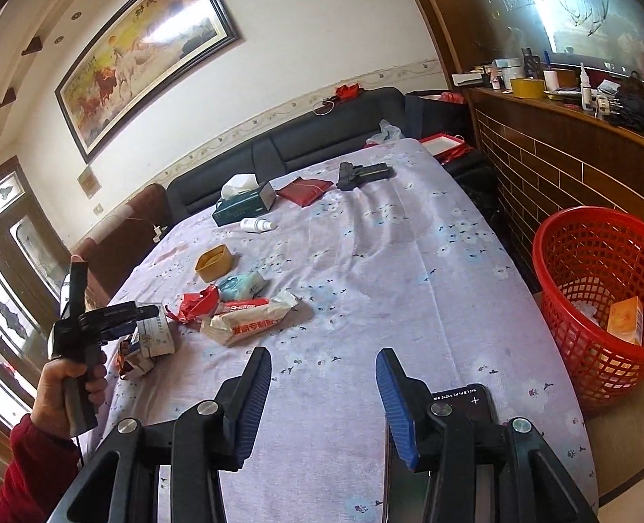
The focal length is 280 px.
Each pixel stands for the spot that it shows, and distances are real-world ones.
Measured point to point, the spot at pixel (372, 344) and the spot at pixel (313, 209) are 34.7cm apart.
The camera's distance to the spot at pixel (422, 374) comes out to 19.9cm.
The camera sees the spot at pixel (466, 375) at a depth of 18.1cm.
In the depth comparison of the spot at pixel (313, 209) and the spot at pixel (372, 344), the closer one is the spot at pixel (372, 344).
